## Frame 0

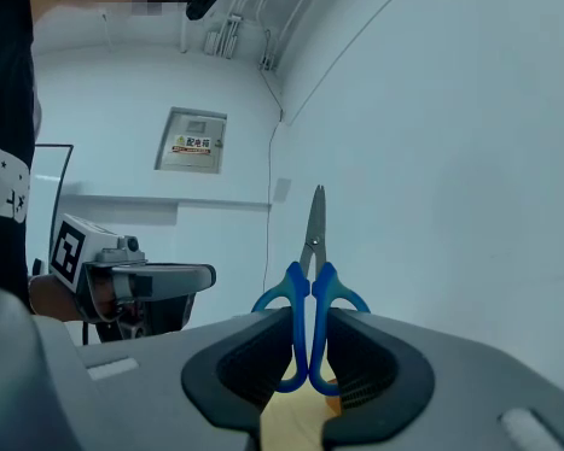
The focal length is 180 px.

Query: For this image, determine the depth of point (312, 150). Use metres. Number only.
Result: 1.04
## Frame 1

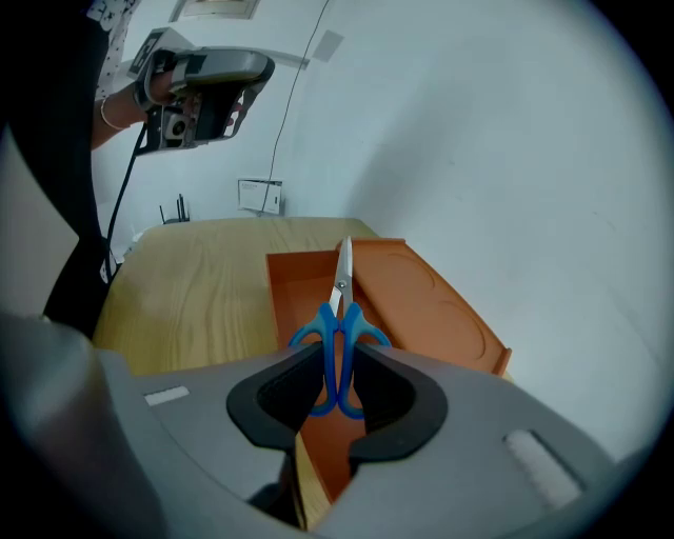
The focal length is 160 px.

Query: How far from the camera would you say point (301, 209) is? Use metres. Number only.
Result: 0.93
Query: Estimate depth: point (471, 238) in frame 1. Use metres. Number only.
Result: 0.25
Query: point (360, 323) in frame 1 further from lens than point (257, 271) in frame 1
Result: no
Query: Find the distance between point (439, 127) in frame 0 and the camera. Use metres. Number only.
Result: 0.36
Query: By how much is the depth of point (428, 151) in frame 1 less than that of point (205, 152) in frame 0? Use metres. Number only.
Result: 1.02
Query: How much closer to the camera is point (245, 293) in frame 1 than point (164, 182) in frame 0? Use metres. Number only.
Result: 0.95
